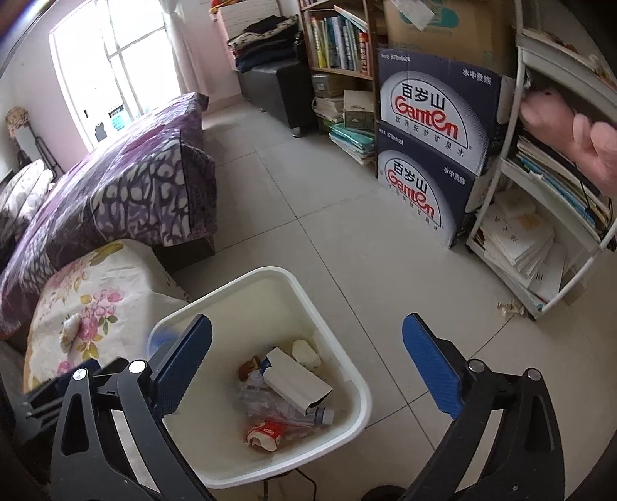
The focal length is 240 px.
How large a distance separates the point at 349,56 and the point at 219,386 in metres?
1.044

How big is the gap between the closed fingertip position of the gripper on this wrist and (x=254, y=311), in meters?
0.213

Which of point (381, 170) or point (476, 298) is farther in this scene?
point (381, 170)

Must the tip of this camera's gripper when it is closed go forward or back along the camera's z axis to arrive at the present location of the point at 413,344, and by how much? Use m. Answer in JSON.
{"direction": "back", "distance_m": 0.038}

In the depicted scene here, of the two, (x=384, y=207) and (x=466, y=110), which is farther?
(x=384, y=207)

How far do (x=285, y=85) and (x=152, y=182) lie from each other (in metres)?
0.781

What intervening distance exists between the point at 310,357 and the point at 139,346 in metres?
0.284

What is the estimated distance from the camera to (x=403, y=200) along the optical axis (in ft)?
2.282

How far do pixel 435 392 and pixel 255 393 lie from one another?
1.237ft

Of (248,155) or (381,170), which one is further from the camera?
(248,155)

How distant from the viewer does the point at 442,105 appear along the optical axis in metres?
0.383

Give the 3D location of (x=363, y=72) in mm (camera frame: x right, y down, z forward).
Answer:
(170, -562, 573)

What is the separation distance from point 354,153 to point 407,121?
29.2 cm

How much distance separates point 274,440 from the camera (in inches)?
11.63

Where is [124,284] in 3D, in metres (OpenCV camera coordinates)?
(-0.343, 0.060, 0.342)

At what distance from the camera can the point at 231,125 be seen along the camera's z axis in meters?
1.502

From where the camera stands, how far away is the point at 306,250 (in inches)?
25.73

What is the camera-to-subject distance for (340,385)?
0.367m

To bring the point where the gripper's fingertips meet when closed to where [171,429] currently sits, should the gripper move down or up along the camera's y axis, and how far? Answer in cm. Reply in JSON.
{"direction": "down", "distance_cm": 16.1}

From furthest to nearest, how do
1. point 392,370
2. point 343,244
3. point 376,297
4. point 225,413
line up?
point 343,244 > point 376,297 > point 392,370 > point 225,413

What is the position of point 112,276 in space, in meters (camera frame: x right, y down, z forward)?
(-0.386, 0.049, 0.349)

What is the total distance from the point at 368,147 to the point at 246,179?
0.511 meters

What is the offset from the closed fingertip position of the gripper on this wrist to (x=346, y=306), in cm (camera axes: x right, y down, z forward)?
(8.5, 8.9, 40.2)

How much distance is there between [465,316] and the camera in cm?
45.7

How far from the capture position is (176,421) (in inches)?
7.57

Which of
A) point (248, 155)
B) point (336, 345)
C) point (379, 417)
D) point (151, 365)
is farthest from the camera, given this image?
point (248, 155)

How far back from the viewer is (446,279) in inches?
20.68
